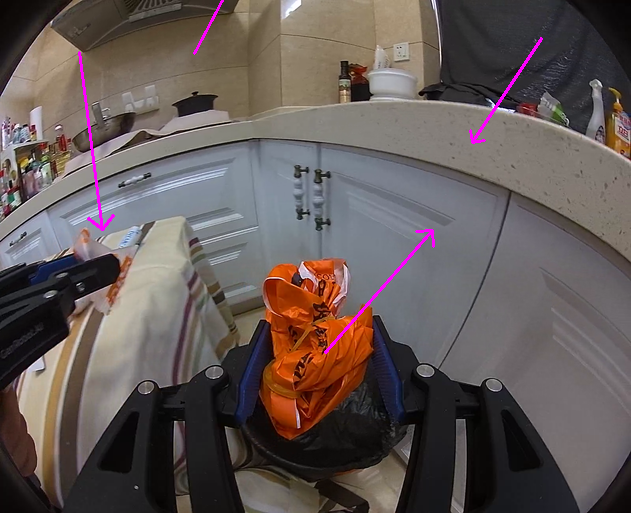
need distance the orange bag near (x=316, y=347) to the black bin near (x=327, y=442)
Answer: ~32.6 cm
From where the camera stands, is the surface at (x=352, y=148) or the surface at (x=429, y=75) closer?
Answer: the surface at (x=352, y=148)
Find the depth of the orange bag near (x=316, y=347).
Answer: ~8.8 cm
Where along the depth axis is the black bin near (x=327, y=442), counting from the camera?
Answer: ~30.4 cm
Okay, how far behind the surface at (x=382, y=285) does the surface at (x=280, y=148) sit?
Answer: ~19.3 cm
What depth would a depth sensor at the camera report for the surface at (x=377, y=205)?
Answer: ~32.6 cm
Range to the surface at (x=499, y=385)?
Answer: ~5.9 cm
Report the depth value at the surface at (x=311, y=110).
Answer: ~33.5 cm
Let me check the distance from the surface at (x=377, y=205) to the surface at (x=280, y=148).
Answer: ~36.5 cm
